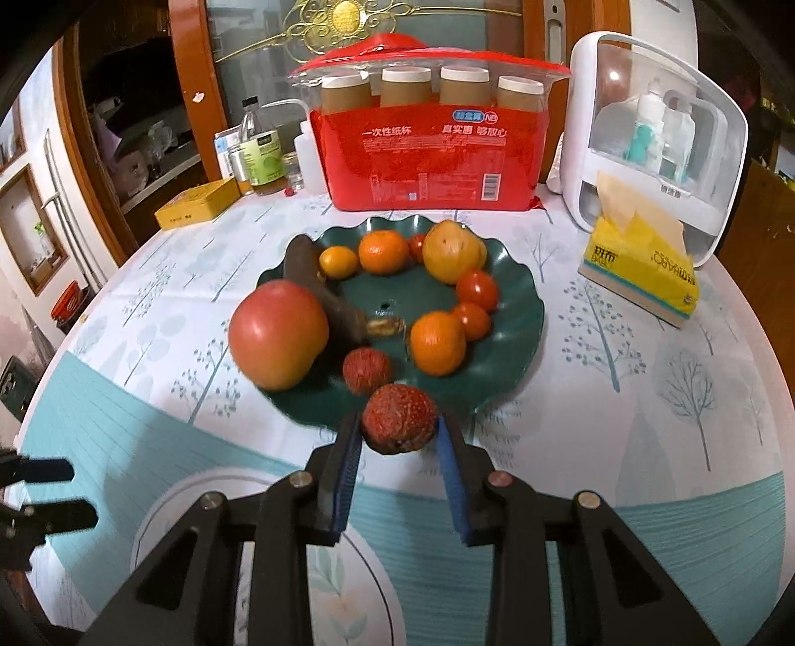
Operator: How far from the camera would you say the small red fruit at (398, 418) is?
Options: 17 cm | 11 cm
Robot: 11 cm
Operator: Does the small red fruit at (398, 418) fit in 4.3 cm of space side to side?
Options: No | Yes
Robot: Yes
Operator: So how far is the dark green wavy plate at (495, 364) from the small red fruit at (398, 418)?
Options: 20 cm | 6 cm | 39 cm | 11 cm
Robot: 11 cm
